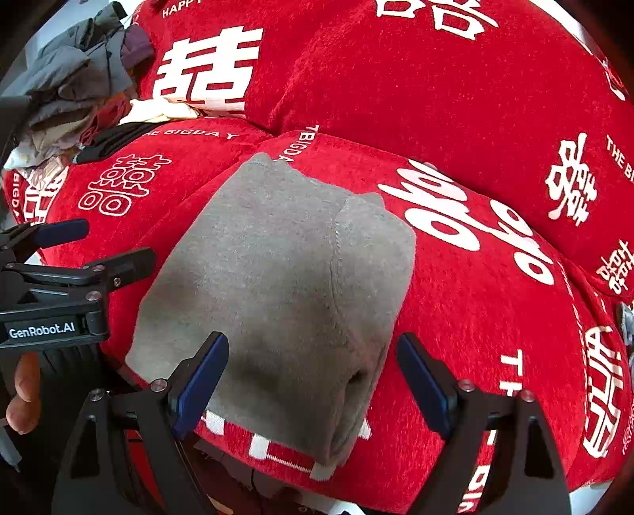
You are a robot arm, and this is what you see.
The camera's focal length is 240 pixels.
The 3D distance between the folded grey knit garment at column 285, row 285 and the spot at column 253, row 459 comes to 17.3 cm.
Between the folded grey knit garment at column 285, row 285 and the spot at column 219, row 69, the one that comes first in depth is the folded grey knit garment at column 285, row 285.
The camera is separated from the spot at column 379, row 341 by 16.9 cm.
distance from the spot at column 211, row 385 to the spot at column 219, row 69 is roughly 64.2 cm
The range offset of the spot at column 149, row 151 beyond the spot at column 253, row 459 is 20.9 cm.
